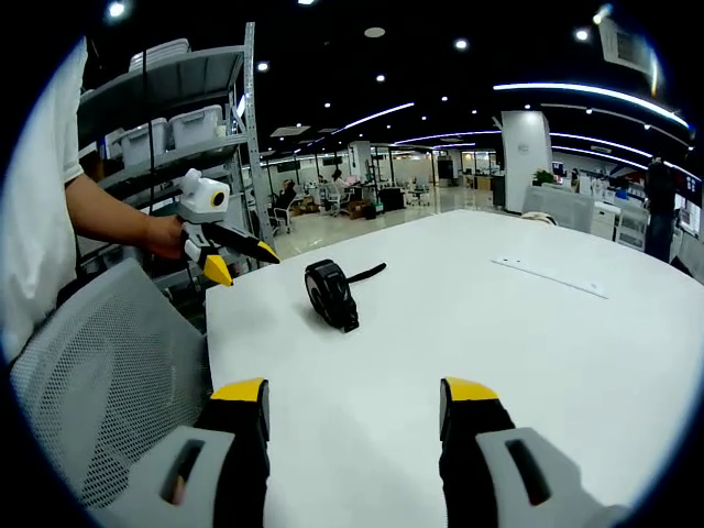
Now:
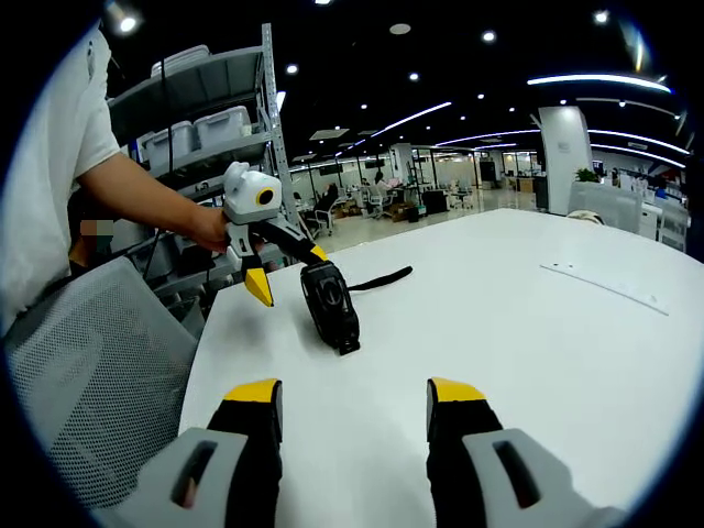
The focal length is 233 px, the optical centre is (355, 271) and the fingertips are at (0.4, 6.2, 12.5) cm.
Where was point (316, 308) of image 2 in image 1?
[323, 298]
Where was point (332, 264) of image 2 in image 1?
[332, 262]
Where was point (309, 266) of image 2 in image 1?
[315, 264]
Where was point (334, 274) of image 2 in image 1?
[337, 270]
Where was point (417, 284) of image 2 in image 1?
[390, 279]
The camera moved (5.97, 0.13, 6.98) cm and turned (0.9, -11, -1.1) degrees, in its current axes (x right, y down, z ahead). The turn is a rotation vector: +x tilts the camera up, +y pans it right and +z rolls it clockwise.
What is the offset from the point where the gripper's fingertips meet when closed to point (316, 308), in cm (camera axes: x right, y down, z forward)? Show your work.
Match in image 1: (323, 298)
Lens distortion: small
Without the rotation = (323, 298) rotated by (-0.9, 11, 1.1) degrees = (367, 301)
Shift in x = 367 - 316 = 51 px
Pixels from centre = 367 - 355 = 12 px
Depth = (focal length * move right - pixels from centre * move ahead) / shift = (233 * 5.97 - 12 * 6.98) / 51 = (1391.01 - 83.76) / 51 = 1307.25 / 51 = 25.6 cm
Right of the camera = (x - centre x) * depth / focal length = (316 - 355) * 25.6 / 233 = -4.3 cm
Down from the camera = (y - centre y) * depth / focal length = (308 - 271) * 25.6 / 233 = 4.1 cm
Offset = (right, down, depth) - fingertips = (-4.3, 4.1, 25.6) - (0.4, 6.2, 12.5) = (-4.7, -2.1, 13.1) cm
Between the fingers? no
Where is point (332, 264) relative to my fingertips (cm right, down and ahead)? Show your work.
Match in image 1: (332, 262)
Lens distortion: small
Without the rotation = (332, 262) rotated by (-0.9, 11, 1.1) degrees = (377, 266)
Shift in x = 377 - 332 = 45 px
Pixels from centre = 377 - 355 = 22 px
Depth = (focal length * move right - pixels from centre * move ahead) / shift = (233 * 5.97 - 22 * 6.98) / 45 = (1391.01 - 153.56) / 45 = 1237.45 / 45 = 27.5 cm
Right of the camera = (x - centre x) * depth / focal length = (332 - 355) * 27.5 / 233 = -2.7 cm
Down from the camera = (y - centre y) * depth / focal length = (264 - 271) * 27.5 / 233 = -0.8 cm
Offset = (right, down, depth) - fingertips = (-2.7, -0.8, 27.5) - (0.4, 6.2, 12.5) = (-3.1, -7.0, 15.0) cm
Between the fingers? no
